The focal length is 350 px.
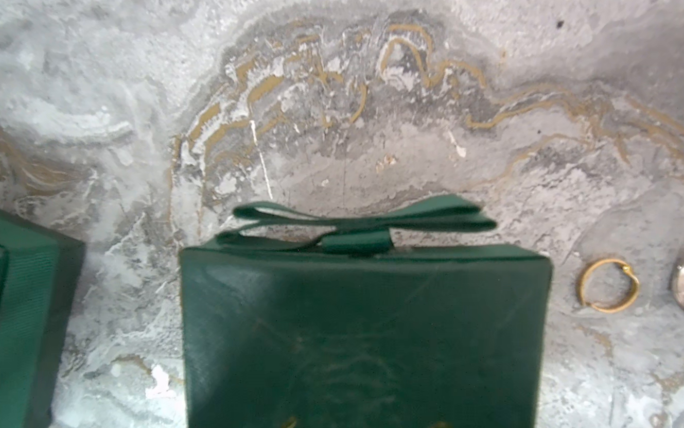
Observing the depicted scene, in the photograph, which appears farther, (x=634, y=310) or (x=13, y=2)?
(x=13, y=2)

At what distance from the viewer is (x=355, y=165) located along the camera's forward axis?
0.130 metres

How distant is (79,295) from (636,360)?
220mm

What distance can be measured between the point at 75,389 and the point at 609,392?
0.216m

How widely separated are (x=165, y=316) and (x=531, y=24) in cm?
17.0

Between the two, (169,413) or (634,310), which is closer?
(634,310)

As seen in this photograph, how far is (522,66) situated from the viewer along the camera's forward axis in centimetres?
12.3

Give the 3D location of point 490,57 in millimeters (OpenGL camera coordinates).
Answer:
(53, 51, -124)

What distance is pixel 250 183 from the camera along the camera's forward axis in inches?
5.31

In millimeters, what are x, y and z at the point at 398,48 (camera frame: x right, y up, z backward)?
(20, 54, -127)

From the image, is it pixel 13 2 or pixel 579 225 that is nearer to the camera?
pixel 579 225

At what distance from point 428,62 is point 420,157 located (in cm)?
3.1

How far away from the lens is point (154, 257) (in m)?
0.140

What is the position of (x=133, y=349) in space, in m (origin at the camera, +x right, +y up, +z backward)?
(-0.085, -0.052, -0.142)

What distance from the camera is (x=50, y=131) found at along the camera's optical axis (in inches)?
5.63

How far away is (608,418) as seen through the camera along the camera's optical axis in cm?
12.2

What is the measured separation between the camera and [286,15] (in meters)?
0.132

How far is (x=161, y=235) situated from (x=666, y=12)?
19.5 cm

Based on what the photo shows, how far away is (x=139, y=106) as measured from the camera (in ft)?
0.455

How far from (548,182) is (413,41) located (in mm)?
68

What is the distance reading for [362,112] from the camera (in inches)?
5.10
